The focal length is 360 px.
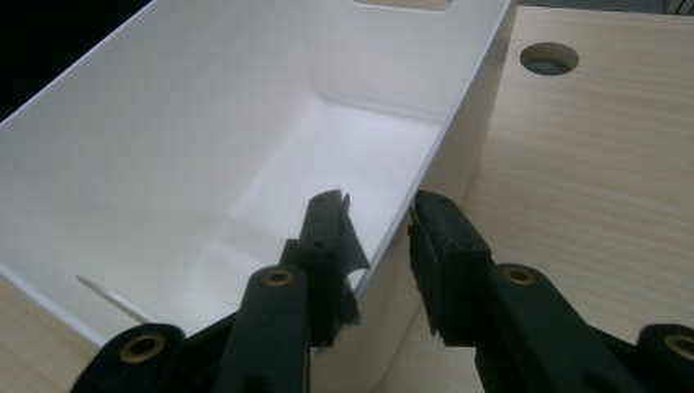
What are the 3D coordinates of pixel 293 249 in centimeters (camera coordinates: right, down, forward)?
(-1.2, 1.2, 8.2)

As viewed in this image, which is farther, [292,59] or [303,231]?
[292,59]

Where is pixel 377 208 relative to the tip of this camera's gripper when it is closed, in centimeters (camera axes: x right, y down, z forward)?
(1.4, 0.0, 15.1)

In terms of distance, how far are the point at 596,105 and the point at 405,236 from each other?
0.273 metres

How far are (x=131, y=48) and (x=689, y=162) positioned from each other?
370 mm

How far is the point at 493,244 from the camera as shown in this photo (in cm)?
23.9

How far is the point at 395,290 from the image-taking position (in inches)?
5.03

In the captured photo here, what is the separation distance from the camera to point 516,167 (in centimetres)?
26.8

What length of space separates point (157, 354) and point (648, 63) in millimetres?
402

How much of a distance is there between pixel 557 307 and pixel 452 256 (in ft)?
0.066

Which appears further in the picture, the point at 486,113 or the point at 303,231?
the point at 486,113

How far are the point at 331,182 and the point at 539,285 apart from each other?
223 millimetres

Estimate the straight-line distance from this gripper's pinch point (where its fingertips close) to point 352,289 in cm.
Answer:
3.2

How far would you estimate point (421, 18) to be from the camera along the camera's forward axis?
0.805 ft

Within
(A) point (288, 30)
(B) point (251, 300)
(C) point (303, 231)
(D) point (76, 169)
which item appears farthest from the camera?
(A) point (288, 30)

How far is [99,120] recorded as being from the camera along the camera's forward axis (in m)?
0.198

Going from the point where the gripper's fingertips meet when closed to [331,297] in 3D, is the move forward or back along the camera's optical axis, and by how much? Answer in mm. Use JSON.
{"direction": "back", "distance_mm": 36}

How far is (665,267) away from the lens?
0.214 metres

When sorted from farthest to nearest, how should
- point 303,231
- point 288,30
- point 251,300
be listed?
point 288,30 → point 303,231 → point 251,300

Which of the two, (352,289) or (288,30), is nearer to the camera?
(352,289)

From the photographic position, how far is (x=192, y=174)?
25.2 cm

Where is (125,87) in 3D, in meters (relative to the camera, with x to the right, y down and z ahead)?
(-0.128, -0.064, 0.205)

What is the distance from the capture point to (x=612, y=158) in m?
0.258

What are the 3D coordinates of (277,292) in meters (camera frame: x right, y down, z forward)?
(-0.013, 0.018, 0.066)

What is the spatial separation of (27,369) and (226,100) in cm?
23.4

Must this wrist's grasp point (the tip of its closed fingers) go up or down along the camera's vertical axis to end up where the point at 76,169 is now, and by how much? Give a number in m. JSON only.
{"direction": "up", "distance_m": 0.024}

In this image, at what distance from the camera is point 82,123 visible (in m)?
0.193
